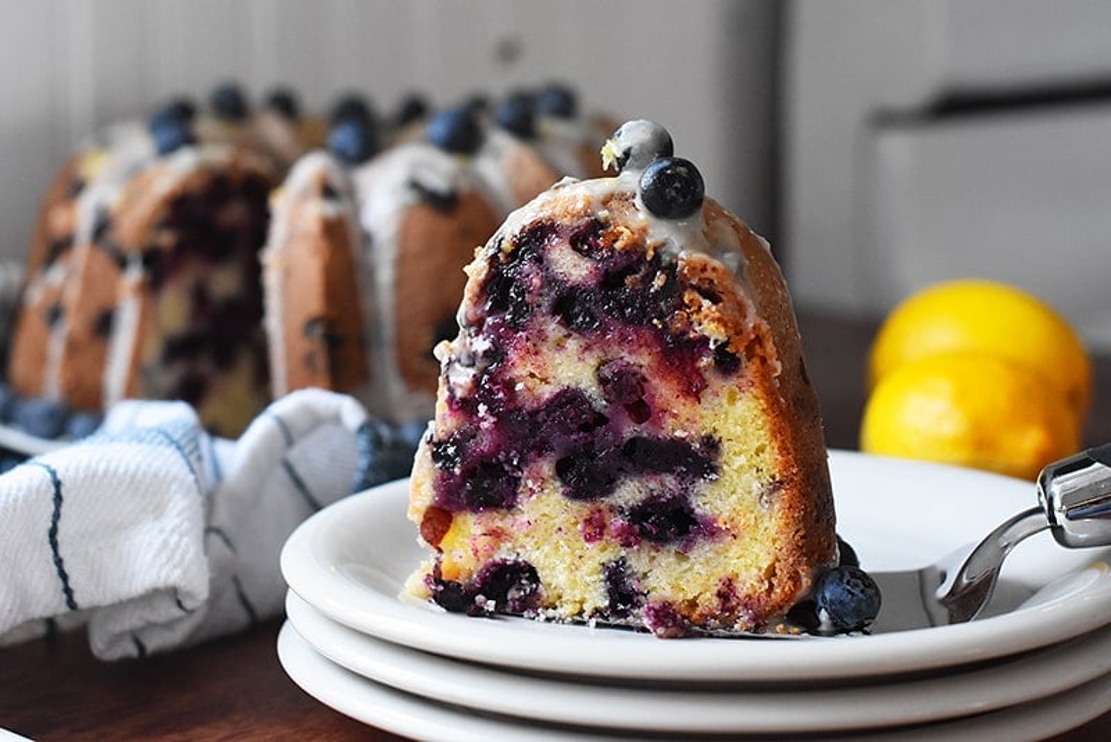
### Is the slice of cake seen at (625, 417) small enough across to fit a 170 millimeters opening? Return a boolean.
true

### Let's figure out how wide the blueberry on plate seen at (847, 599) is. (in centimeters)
1.4 centimeters

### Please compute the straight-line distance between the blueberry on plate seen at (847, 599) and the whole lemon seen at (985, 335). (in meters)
0.260 meters

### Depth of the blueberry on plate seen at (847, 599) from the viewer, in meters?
0.474 meters

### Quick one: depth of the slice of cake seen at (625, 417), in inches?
19.3 inches

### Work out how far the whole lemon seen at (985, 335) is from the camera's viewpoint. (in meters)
0.715 meters

